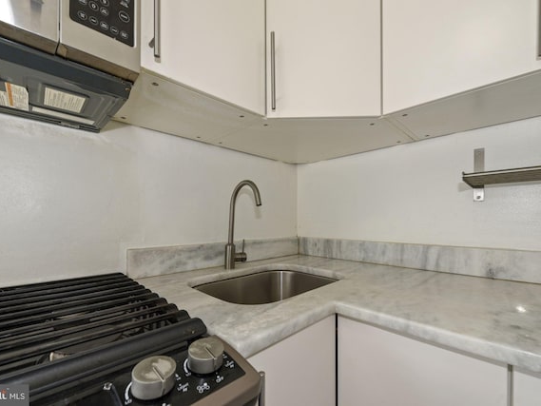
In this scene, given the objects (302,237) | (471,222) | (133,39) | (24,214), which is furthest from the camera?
(302,237)

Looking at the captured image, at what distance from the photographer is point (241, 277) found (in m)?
1.15

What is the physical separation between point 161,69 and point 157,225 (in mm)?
620

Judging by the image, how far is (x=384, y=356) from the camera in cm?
65

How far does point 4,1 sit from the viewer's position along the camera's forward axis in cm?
45

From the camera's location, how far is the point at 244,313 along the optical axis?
2.04ft

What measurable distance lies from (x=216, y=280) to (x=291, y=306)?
1.55 feet

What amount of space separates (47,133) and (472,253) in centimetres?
163

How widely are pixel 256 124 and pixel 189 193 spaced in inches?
17.6

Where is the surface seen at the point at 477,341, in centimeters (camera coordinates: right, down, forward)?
(42, 28, 51)

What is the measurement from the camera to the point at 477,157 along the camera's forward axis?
3.39 ft

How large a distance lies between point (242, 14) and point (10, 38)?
653 mm

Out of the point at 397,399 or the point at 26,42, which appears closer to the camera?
the point at 26,42

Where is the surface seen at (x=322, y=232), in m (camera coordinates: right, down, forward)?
(0.32, 0.18, 1.53)

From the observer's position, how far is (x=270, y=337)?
0.54 m

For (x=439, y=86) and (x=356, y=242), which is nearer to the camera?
(x=439, y=86)

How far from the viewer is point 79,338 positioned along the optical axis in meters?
0.43

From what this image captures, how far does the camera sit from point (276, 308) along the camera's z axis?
2.16 ft

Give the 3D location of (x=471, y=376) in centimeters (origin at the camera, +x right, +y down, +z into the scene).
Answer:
(43, 37, 54)

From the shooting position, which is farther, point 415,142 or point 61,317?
point 415,142

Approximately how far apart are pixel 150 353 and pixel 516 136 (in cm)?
137

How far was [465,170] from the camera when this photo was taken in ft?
3.47

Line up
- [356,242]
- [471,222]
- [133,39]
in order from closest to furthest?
1. [133,39]
2. [471,222]
3. [356,242]
